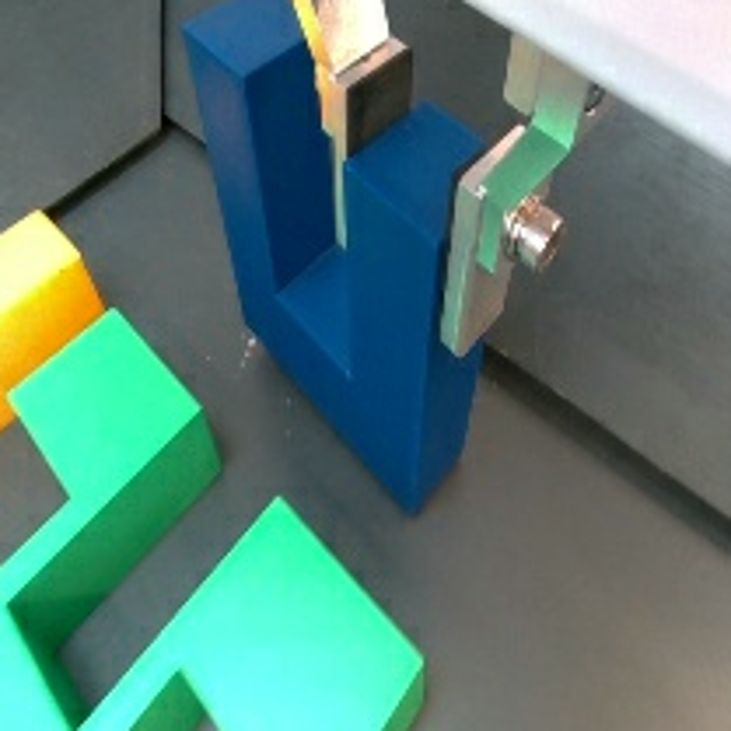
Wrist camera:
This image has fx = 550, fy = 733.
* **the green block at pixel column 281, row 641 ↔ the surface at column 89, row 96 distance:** 26.9cm
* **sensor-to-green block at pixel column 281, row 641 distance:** 15.1cm
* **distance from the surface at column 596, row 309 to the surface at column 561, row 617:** 8.7cm
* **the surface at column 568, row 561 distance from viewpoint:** 18.9cm
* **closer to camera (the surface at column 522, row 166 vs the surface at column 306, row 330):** the surface at column 522, row 166
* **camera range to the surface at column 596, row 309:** 20.7cm
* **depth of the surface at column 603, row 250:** 20.6cm
